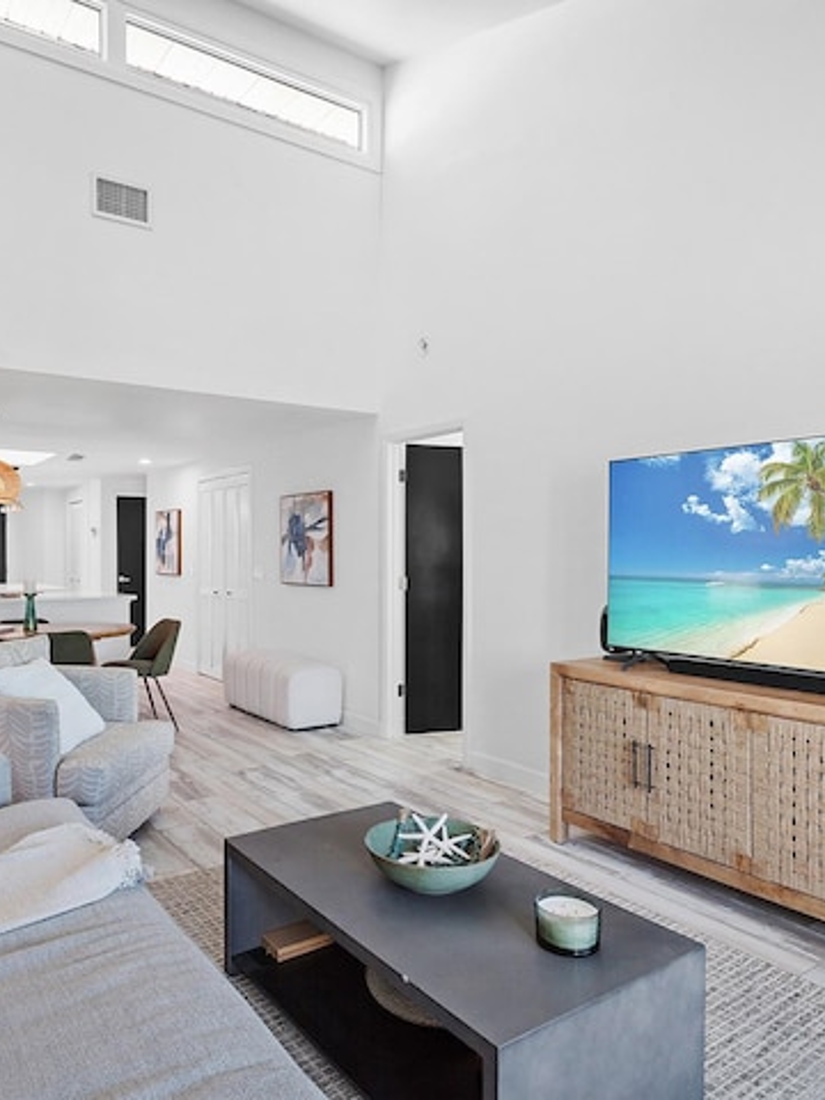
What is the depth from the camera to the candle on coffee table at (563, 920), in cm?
170.1
